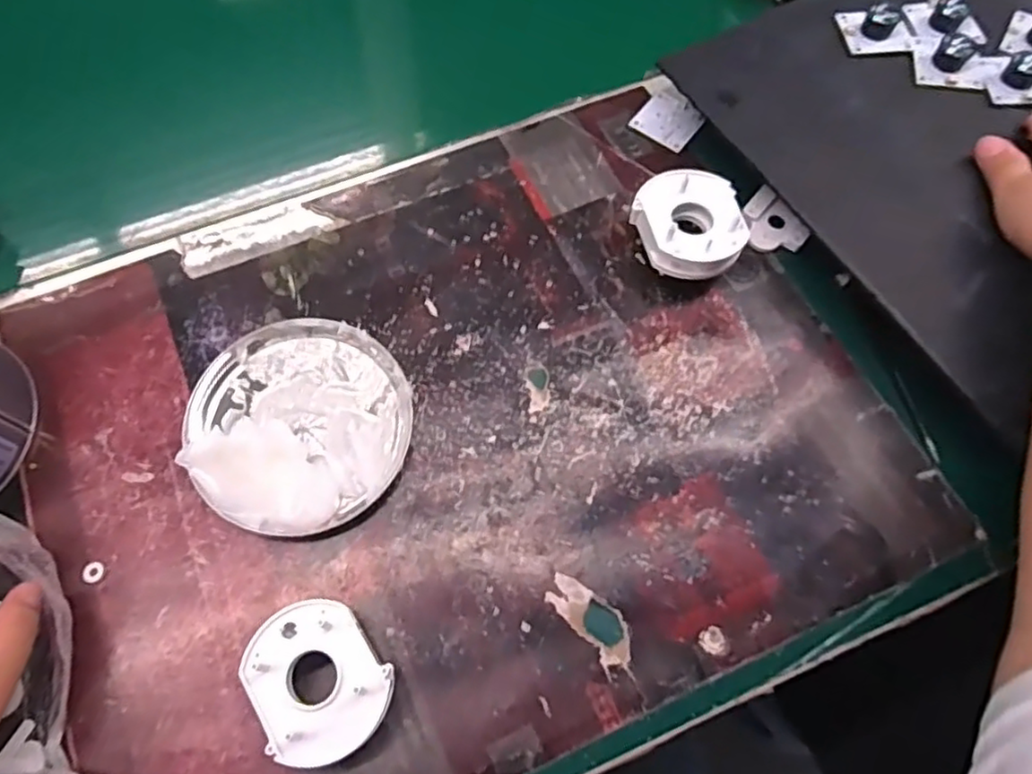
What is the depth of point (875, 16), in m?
0.441
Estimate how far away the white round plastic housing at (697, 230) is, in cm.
41.6
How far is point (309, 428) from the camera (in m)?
0.362
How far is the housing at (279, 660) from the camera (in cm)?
32.1
